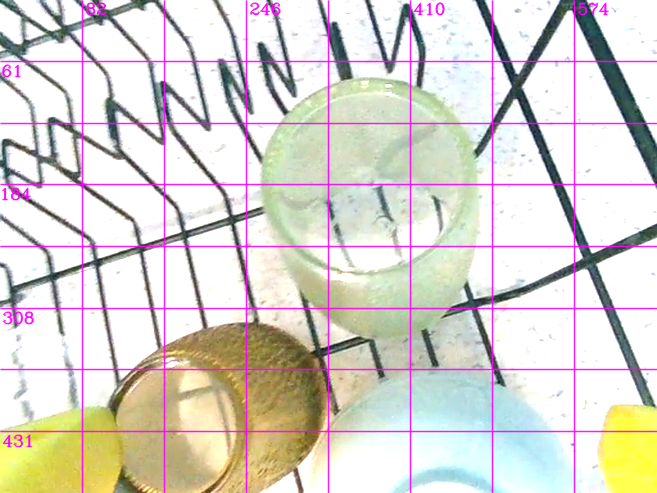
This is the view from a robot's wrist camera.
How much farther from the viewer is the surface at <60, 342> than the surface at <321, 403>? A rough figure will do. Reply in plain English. 6 cm, approximately.
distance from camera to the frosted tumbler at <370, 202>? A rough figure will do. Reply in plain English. 27 cm.
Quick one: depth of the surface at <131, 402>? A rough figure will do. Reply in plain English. Approximately 16 cm.
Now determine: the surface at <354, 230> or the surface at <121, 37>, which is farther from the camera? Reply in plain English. The surface at <121, 37> lies farther out.
